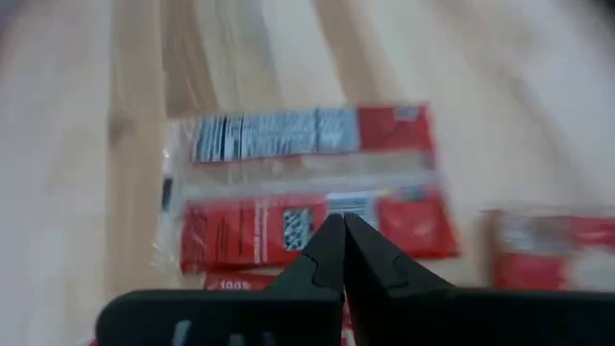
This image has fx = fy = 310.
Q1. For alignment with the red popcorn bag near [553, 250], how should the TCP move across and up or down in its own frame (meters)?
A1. The move is 0.124 m to the right and 0.044 m down.

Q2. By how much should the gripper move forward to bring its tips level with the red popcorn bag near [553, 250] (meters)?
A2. Around 0.050 m to go.

